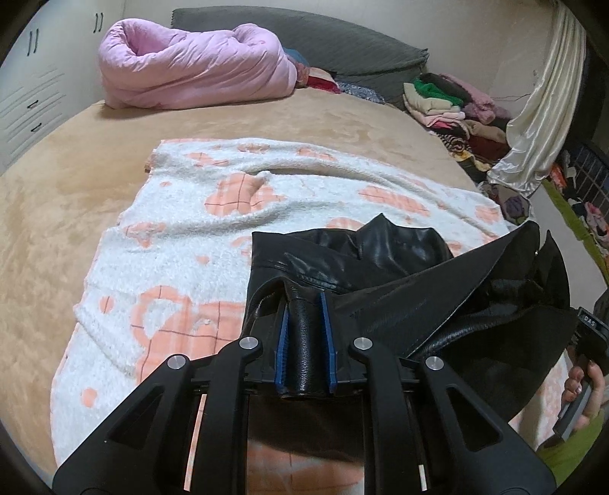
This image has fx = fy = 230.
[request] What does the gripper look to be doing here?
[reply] It looks to be handling or folding a black leather-like garment laid out on a bed.
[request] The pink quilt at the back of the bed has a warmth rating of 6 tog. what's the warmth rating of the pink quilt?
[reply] 6 tog
[request] Depth estimate for the grey headboard cushion at pixel (312, 42), please. Give it in cm.
[reply] 130.3 centimeters
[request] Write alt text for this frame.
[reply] A gripper over a shiny black garment on a patterned blanket, with bedding and piled clothes behind.
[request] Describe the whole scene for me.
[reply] A black two-jaw gripper is over a shiny black garment on a white and orange patterned blanket, spread across a bed with a tan cover. Behind it are a bundled pink quilt, a grey headboard and a pile of folded clothes. White cabinets stand on the left, a pale curtain hangs on the right, and a hand holds a dark device at the right edge.
[request] Who's closer to the camera, the rolled pink quilt at pixel (190, 65) or the spot at pixel (341, 203)?
[reply] the spot at pixel (341, 203)
